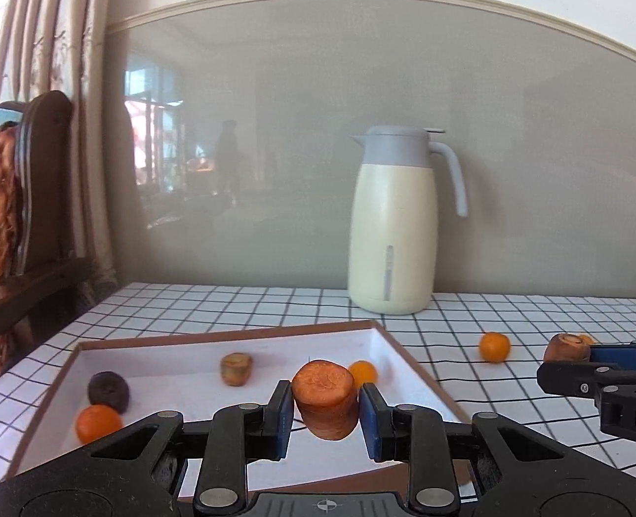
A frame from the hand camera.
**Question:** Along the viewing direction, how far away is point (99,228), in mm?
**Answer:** approx. 648 mm

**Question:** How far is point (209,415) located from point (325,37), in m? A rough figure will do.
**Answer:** approx. 0.61 m

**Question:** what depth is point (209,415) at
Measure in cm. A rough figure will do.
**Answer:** approx. 30 cm

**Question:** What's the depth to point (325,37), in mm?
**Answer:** approx. 573 mm

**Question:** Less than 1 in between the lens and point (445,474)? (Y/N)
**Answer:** N

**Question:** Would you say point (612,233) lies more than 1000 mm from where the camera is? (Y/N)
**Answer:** N

